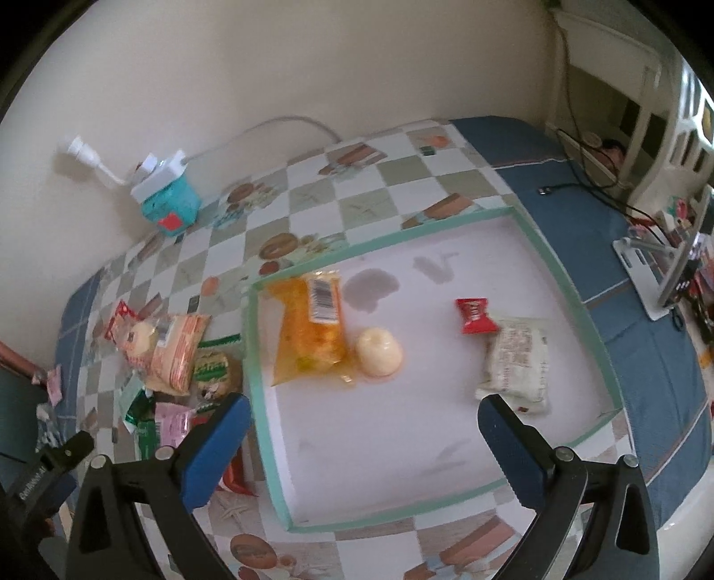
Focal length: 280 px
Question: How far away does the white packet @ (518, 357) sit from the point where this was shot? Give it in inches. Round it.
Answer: 7 in

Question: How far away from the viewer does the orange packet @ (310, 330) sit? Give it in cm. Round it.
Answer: 21 cm

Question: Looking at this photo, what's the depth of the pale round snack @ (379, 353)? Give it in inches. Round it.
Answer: 8 in

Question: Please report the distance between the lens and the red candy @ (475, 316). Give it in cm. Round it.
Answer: 21 cm

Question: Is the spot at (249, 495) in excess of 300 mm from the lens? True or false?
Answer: False

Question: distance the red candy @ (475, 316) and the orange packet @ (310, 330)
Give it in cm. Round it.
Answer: 13 cm

